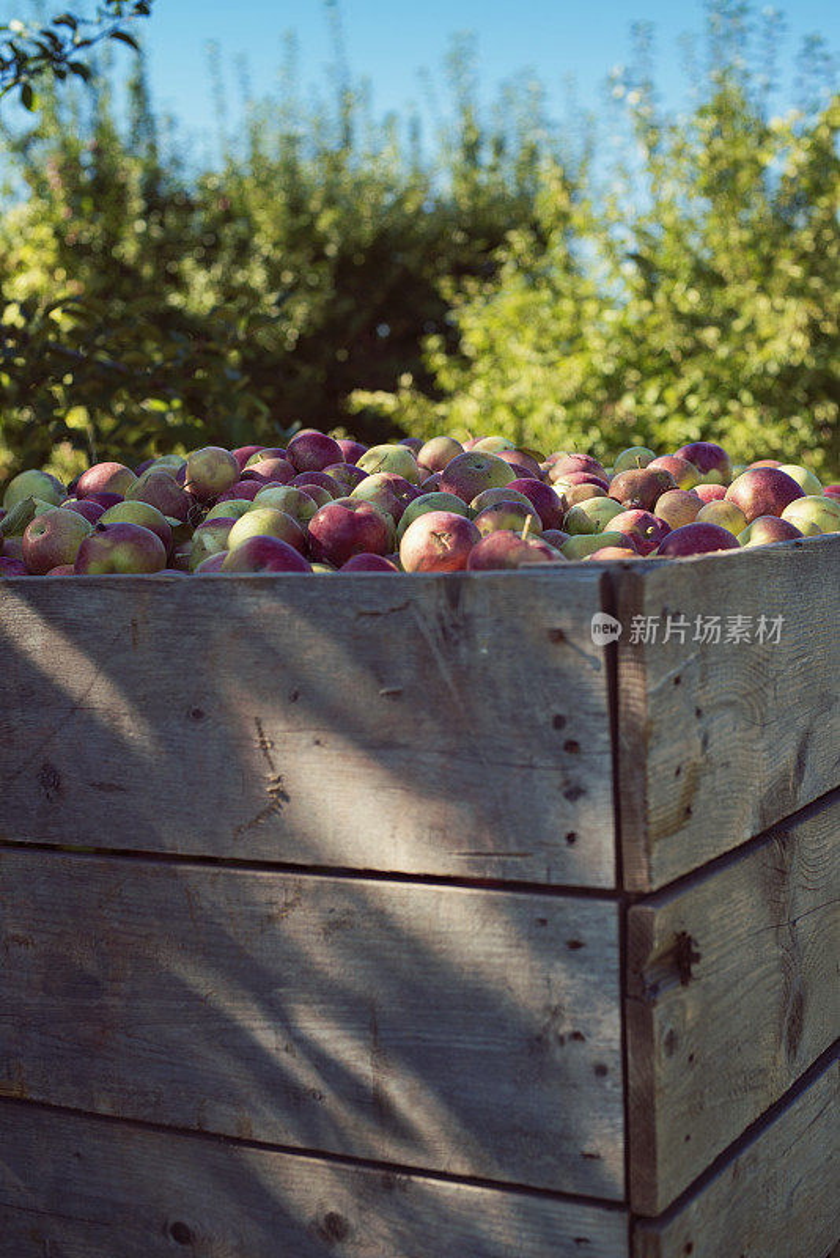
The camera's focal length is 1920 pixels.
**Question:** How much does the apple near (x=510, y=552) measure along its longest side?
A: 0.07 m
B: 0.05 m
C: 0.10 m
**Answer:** A: 0.07 m

